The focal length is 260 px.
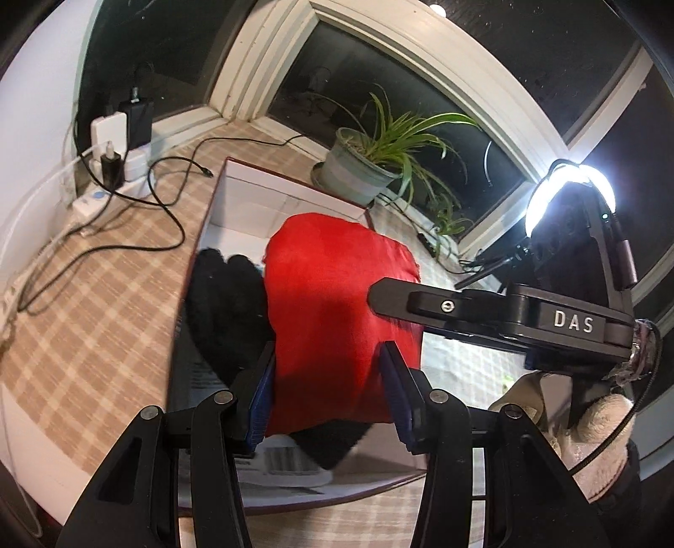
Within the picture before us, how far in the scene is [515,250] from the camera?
0.506 m

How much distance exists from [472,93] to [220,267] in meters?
0.553

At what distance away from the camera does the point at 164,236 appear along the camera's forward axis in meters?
0.262

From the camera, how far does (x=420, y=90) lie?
43.5cm

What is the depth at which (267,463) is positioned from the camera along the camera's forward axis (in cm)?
15.3

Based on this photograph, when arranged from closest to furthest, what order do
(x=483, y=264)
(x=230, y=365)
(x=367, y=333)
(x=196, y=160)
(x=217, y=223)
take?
(x=367, y=333) → (x=230, y=365) → (x=217, y=223) → (x=196, y=160) → (x=483, y=264)

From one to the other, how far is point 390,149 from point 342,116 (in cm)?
18.0

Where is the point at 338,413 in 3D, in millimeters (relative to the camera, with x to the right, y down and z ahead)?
(3, 65, 115)

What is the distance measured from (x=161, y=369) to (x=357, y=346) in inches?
7.42

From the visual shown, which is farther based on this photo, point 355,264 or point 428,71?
point 428,71

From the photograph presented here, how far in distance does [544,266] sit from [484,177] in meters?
0.525

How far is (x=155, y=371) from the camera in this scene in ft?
0.600

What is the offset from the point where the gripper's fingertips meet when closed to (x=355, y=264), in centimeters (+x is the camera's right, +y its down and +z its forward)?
(1.3, -4.3, 0.4)

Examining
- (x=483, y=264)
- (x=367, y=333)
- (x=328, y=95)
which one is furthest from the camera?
(x=483, y=264)

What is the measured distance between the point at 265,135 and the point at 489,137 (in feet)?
1.738

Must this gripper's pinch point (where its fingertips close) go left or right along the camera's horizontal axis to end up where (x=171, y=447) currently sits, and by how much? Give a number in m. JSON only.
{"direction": "left", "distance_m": 0.051}

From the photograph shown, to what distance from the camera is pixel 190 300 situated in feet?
0.558

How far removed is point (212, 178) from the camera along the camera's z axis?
1.180 ft

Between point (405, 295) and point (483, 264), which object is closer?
point (405, 295)

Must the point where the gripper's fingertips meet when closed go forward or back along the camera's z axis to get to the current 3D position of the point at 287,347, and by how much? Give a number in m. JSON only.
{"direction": "back", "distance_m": 0.019}

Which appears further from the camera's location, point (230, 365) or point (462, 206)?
point (462, 206)

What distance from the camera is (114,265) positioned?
20.7 centimetres

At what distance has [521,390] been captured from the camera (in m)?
0.112

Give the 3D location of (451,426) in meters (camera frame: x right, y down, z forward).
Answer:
(0.035, 0.042, 0.061)

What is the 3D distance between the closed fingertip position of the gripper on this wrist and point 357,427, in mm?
90

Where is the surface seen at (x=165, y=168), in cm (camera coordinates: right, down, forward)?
(-25.9, -17.3, 31.7)

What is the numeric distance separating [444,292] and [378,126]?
0.441 metres
